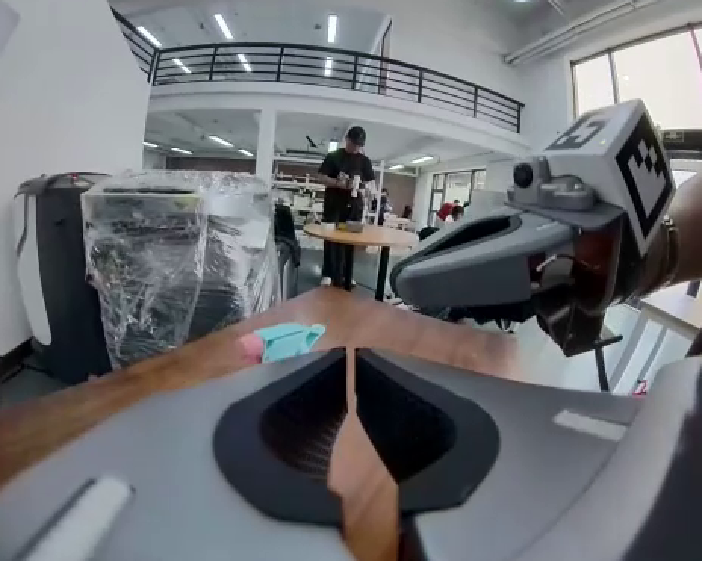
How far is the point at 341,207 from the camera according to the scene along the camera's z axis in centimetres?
227.7

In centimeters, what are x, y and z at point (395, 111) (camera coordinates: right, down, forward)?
(74.3, -271.7, 303.4)

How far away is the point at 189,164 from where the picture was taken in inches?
172.58

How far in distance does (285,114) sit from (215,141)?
7.907 ft

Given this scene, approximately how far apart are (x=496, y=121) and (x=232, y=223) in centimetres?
522.1

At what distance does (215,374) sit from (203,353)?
2.47 inches

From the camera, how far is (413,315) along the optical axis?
0.602 m

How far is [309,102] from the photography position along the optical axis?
2840 millimetres

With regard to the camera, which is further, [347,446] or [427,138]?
[427,138]

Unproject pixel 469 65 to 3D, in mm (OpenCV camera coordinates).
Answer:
(2362, -4034, 2921)

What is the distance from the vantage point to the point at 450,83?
3.033m

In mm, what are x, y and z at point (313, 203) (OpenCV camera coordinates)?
(-622, -1273, 3615)

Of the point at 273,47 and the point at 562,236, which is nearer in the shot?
the point at 562,236

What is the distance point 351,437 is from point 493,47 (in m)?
6.251

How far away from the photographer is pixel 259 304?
704mm

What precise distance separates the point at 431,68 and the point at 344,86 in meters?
1.713

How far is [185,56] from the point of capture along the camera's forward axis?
7.041ft

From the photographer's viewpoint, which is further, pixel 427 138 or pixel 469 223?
pixel 427 138

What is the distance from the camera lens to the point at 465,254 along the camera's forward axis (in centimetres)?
11.3

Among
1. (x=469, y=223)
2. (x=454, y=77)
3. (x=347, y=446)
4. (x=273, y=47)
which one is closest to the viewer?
(x=469, y=223)

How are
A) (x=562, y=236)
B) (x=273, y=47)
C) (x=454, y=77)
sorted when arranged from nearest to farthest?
(x=562, y=236) → (x=273, y=47) → (x=454, y=77)

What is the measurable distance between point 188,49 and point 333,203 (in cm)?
392.4

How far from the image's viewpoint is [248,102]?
106.75 inches
